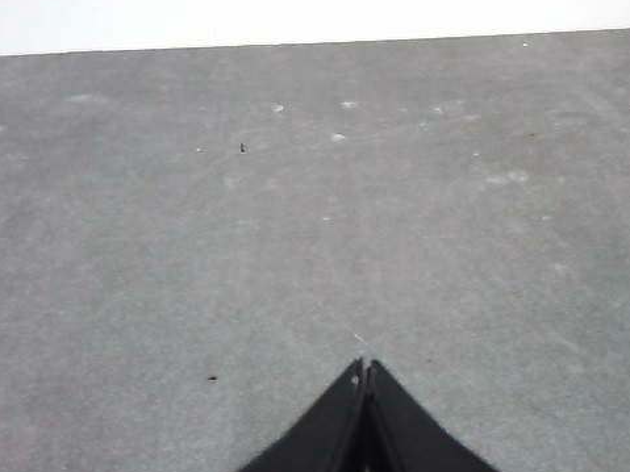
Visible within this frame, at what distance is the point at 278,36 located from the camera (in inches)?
28.30

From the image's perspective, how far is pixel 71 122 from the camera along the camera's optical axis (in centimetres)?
54.6

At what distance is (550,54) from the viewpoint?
0.648m

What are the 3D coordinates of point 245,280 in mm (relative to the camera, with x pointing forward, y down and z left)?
(337, 25, 39)

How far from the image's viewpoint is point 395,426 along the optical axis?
0.096 metres

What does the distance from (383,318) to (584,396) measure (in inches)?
3.98

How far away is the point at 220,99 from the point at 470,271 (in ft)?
1.110

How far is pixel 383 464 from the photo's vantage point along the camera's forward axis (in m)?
0.096

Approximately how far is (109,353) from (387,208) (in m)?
0.191

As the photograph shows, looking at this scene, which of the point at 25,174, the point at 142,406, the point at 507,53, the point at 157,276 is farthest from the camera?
the point at 507,53

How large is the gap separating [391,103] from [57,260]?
32.1 centimetres

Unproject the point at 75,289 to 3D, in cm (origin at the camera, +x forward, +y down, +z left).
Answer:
(33.9, 3.0, 13.0)

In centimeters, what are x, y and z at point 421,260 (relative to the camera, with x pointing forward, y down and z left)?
(34.2, 1.4, -6.2)

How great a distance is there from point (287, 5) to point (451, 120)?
0.951ft

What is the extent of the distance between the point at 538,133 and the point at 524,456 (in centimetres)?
32.2

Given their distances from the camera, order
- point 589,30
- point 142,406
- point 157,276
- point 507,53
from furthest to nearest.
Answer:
point 589,30 → point 507,53 → point 157,276 → point 142,406

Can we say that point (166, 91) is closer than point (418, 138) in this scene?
No

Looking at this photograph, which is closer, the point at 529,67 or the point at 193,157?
the point at 193,157

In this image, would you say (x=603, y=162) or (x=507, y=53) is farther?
(x=507, y=53)

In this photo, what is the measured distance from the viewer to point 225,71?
646 millimetres

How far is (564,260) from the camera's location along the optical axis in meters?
0.333

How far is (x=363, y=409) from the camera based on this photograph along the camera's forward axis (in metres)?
0.108

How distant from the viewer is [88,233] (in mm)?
389
